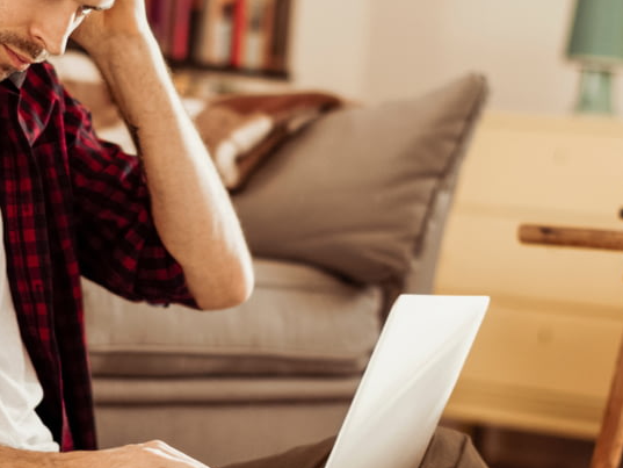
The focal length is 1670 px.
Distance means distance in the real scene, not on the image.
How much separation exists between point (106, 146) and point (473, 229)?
2.17 meters

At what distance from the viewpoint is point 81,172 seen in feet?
5.63

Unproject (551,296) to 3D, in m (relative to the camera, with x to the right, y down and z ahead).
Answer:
(0.53, 0.14, 3.70)

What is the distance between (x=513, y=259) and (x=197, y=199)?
2.14 meters

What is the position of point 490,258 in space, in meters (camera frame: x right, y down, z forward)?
(0.40, 0.06, 3.80)

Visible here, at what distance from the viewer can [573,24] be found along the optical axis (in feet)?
13.2

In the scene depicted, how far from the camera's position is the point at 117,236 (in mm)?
1732

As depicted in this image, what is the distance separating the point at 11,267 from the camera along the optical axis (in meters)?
1.58

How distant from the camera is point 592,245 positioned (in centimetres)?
198

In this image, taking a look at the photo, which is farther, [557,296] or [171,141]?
[557,296]

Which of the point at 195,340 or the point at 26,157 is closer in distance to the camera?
the point at 26,157

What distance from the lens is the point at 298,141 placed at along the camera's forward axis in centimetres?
296

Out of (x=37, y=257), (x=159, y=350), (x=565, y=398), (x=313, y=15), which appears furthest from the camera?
(x=313, y=15)

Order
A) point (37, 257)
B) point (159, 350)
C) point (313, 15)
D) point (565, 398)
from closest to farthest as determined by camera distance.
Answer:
point (37, 257) → point (159, 350) → point (565, 398) → point (313, 15)

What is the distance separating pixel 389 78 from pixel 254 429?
7.02 feet

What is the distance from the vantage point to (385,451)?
138 cm

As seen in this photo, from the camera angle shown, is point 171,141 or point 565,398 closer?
point 171,141

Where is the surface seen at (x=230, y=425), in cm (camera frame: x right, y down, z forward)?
(-13, 30, 263)

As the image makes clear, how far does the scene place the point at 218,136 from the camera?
290cm

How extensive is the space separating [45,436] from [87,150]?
32cm

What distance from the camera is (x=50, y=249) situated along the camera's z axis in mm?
1644

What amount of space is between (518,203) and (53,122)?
2250 mm

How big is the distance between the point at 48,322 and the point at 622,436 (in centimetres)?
79
